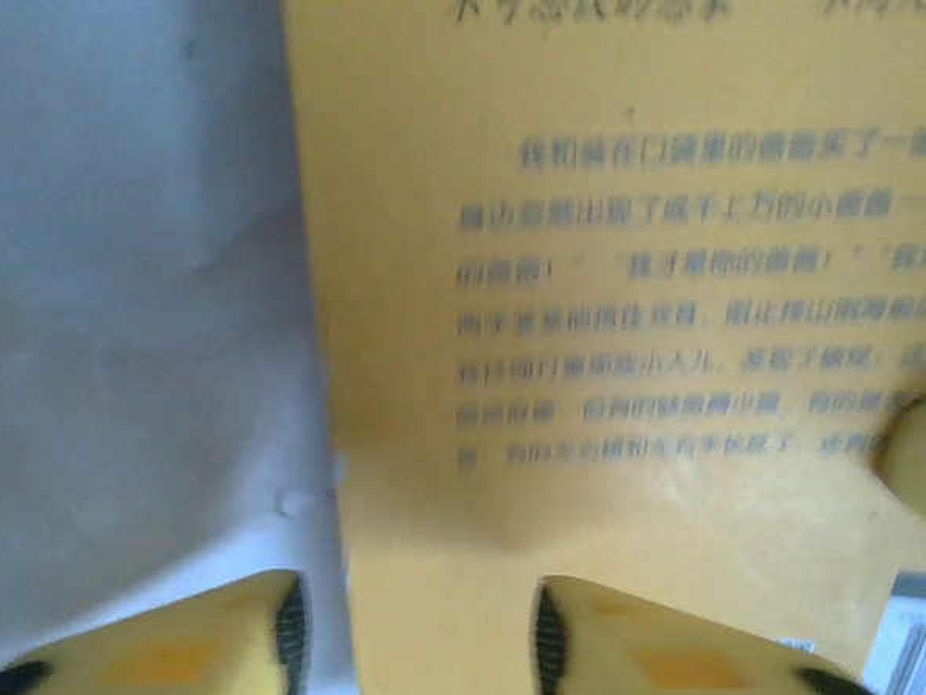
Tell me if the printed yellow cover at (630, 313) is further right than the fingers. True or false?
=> True.
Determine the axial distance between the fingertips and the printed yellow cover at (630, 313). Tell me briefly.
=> Looks like 0.3 inches.
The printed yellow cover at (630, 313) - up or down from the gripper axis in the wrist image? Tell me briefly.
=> Camera frame says up.
